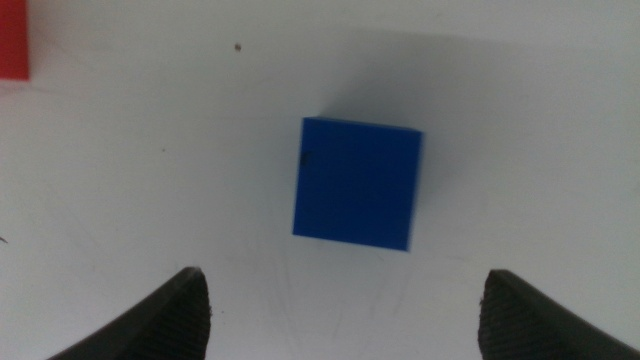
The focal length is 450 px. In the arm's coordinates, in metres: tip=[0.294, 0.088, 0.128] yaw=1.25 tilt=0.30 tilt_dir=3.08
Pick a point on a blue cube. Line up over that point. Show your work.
Blue cube: pixel (358, 156)
Spot straight below the gripper: (347, 248)
Error right in the picture ≈ 0.004 m
Error up in the picture ≈ 0.039 m
Picture right, in the arm's axes = (cos(yaw), sin(yaw)) = (cos(1.25), sin(1.25)) = (0.315, 0.949)
Picture up, in the arm's axes = (-sin(yaw), cos(yaw)) = (-0.949, 0.315)
Move = error right * picture right + error up * picture up = 0.004 * (0.315, 0.949) + 0.039 * (-0.949, 0.315) = (-0.036, 0.016) m
Target = tip + move = (0.294, 0.088) + (-0.036, 0.016) = (0.258, 0.104) m
Length of the move = sqrt((-0.036)^2 + 0.016^2) = 0.039 m
Lined up to begin with (within 0.02 m)? 0.039 >= 0.02, so no
